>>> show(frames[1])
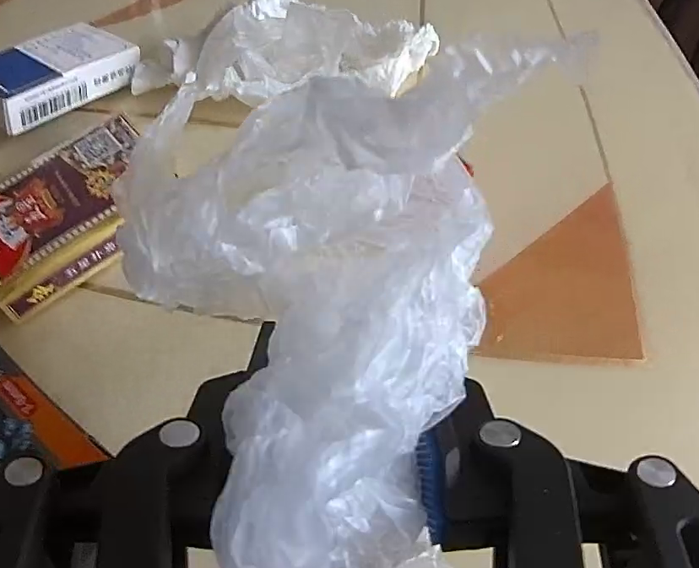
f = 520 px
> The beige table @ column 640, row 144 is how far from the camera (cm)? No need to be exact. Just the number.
25
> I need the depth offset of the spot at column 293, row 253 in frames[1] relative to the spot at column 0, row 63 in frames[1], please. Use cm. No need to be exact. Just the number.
-11
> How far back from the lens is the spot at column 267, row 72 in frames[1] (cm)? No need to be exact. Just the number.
22
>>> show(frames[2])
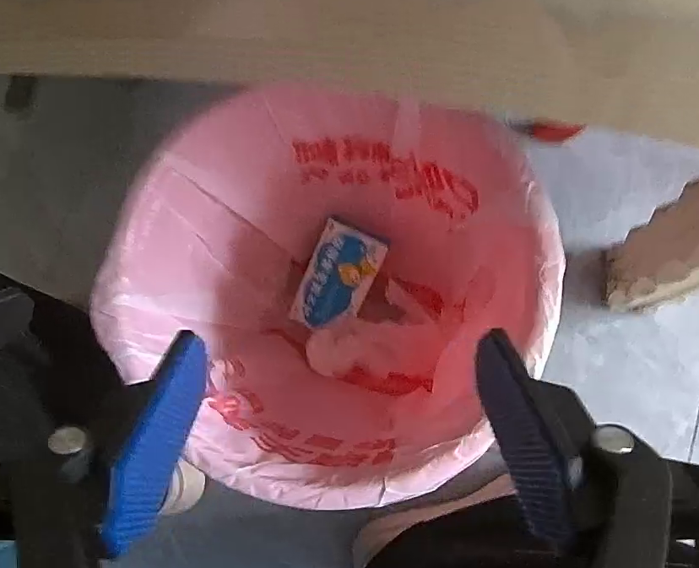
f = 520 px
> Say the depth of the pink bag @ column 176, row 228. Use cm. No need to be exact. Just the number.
33
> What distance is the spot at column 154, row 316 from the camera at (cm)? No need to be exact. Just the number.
31
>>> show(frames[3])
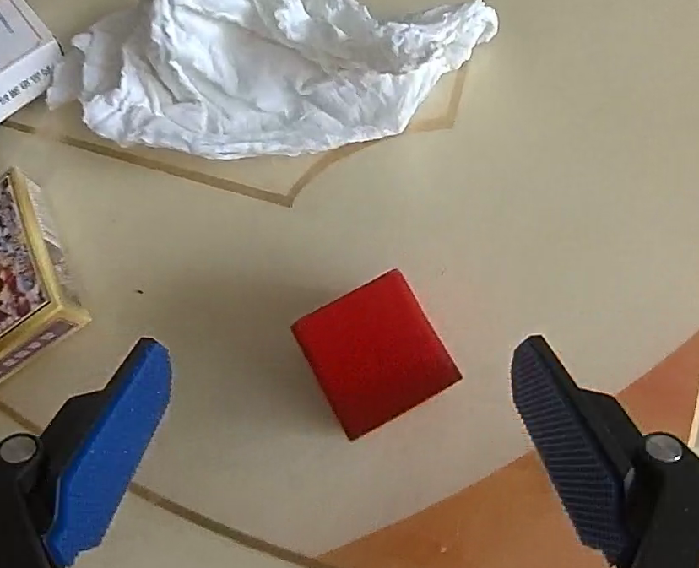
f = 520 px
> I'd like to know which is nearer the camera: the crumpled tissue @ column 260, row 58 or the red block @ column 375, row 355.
red block
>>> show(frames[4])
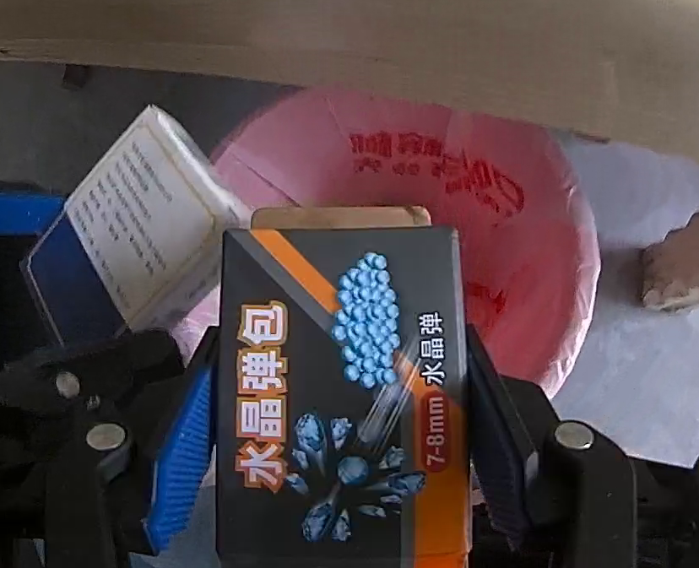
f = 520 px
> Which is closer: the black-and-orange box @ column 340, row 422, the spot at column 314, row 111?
black-and-orange box @ column 340, row 422
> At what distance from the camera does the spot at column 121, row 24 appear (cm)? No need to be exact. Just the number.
18
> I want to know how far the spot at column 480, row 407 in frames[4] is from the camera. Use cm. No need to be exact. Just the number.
9
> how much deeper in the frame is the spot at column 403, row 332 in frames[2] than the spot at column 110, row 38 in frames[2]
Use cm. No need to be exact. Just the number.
31
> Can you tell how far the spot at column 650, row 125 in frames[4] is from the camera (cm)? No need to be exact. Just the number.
16
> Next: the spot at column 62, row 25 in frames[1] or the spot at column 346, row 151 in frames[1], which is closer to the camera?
spot at column 346, row 151 in frames[1]
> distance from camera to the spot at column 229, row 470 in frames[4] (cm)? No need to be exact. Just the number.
9
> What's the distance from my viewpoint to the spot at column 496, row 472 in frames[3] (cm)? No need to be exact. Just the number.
13
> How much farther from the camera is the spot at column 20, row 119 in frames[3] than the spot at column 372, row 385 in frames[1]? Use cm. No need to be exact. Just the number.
9
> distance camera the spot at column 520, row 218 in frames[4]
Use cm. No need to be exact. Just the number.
36
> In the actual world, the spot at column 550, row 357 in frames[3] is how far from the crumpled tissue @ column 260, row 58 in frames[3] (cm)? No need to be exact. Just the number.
12
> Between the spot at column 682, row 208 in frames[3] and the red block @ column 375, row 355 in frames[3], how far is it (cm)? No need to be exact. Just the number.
12
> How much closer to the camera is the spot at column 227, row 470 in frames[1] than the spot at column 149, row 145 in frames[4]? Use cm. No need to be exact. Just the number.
8
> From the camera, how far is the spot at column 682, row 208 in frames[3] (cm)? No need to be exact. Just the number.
15
